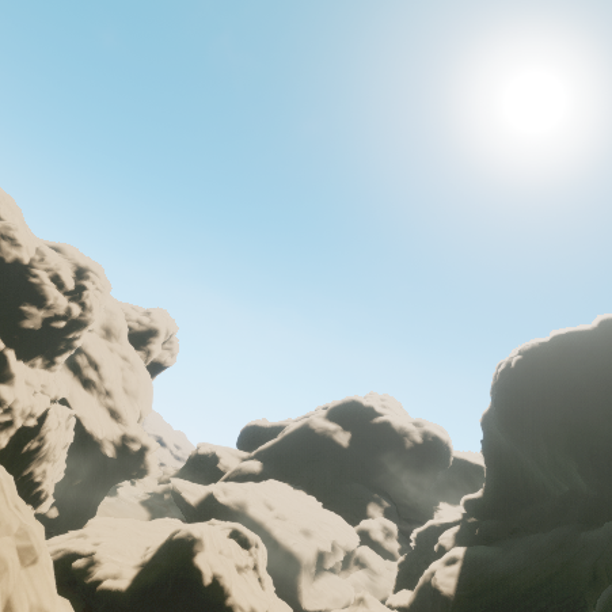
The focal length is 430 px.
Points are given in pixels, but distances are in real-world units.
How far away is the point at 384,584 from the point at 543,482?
4154 cm

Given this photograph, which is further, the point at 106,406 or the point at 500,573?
the point at 106,406

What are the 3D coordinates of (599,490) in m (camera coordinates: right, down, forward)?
(27.81, 17.56, 46.50)

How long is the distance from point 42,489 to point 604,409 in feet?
214

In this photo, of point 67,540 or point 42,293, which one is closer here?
point 67,540

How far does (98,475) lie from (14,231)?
42534 millimetres

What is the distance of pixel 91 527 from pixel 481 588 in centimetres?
4226

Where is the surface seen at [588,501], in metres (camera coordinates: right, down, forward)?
(26.76, 18.61, 46.46)

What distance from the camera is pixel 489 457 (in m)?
61.1

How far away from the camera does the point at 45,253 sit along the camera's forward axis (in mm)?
59238

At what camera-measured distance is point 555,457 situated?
51304 millimetres

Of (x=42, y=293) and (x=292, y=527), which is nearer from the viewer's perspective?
(x=42, y=293)

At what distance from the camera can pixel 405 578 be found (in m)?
61.8

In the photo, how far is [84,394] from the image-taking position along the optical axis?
73.8 meters

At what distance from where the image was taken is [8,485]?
1462 cm

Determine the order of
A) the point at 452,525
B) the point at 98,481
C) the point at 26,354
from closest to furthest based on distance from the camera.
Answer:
the point at 26,354 < the point at 452,525 < the point at 98,481

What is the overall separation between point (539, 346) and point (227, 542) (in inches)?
1648

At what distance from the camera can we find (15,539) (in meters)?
13.3

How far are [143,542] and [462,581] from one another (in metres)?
33.2

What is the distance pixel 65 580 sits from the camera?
4407cm

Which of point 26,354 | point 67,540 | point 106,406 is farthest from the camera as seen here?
point 106,406

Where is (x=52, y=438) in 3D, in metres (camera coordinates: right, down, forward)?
(-31.49, 16.24, 51.48)

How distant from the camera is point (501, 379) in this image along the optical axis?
57421 mm
